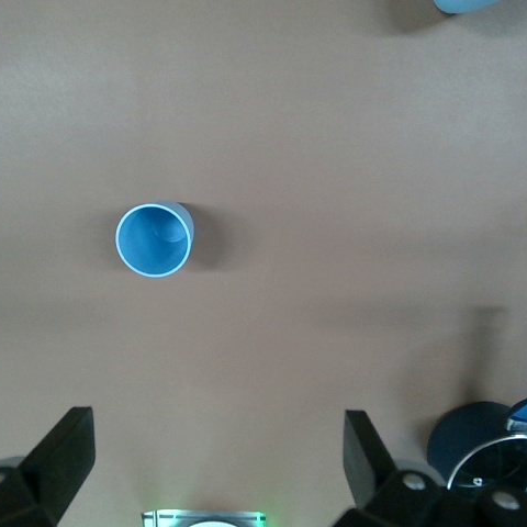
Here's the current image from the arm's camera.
Let me know the depth of the blue cup @ (156,231). Answer in cm. ~54.1 centimetres.
What is the lateral distance, with direction, from the gripper tips to the blue cup @ (156,231) (cm)? Left: 10.6 centimetres.
Determine, in the wrist camera frame, whether the TCP must shift up or down to point straight at the blue cup @ (156,231). Up.
